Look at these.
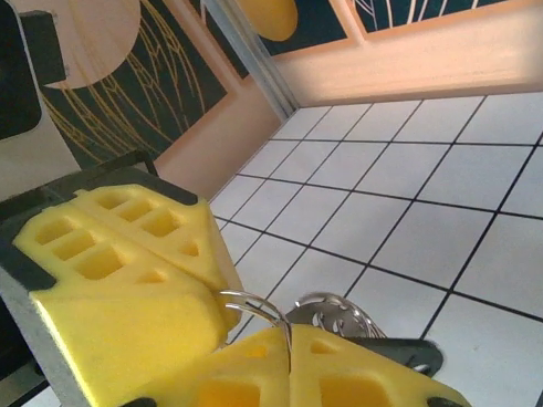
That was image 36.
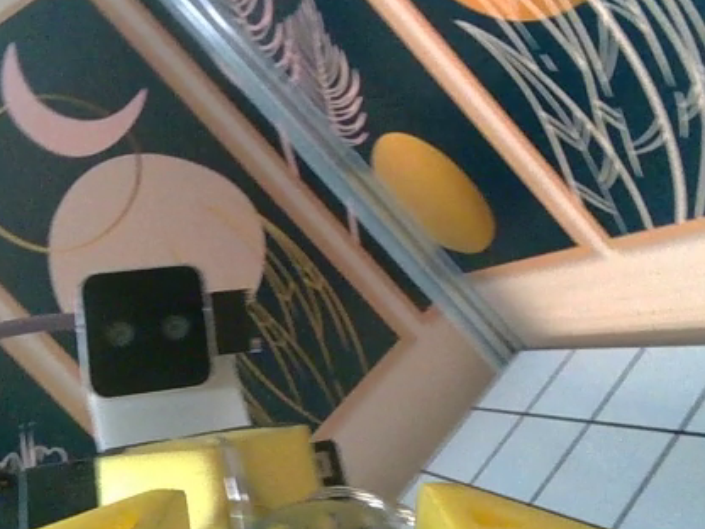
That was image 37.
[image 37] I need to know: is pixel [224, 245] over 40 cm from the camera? yep
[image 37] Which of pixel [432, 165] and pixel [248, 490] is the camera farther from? Pixel [432, 165] is farther.
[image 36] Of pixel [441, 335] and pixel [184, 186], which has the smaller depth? Pixel [441, 335] is nearer.
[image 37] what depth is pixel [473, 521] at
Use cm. I'd say 7.8 cm.
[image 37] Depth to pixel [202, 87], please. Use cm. Maybe 82.5 cm.
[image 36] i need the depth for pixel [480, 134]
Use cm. 52.6 cm.
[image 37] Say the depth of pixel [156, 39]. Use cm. About 81.1 cm from the camera.
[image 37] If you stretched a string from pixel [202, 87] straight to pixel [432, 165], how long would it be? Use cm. Close to 30.5 cm.
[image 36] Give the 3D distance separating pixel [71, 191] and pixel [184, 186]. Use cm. Around 71.3 cm, point to point.
